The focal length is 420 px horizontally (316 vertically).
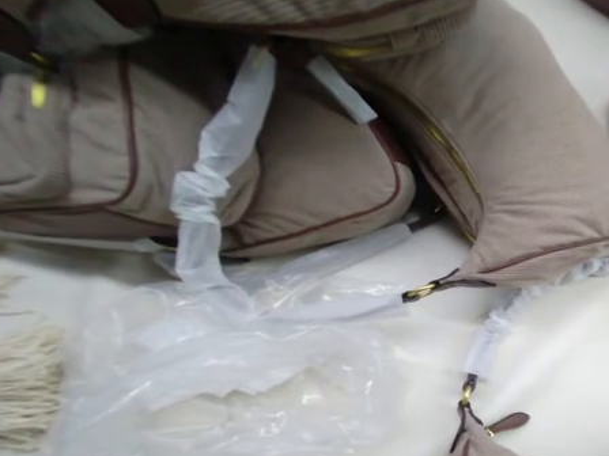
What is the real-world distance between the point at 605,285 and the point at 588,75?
553 mm

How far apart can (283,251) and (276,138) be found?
135mm

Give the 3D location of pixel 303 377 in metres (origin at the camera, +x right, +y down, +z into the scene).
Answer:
(-0.011, 0.181, 0.410)

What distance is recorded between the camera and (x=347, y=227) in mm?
457

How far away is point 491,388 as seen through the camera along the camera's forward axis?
0.344 m

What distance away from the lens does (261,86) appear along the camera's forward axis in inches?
14.76

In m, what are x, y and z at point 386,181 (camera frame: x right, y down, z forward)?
(0.069, -0.057, 0.417)

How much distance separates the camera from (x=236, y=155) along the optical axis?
39.6cm

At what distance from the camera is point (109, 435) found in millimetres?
338

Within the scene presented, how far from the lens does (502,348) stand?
36.5 cm

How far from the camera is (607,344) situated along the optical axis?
1.086 ft

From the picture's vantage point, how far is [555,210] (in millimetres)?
331

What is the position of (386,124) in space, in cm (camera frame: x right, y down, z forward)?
(7.5, -12.7, 44.8)

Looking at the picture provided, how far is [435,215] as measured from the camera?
1.623ft
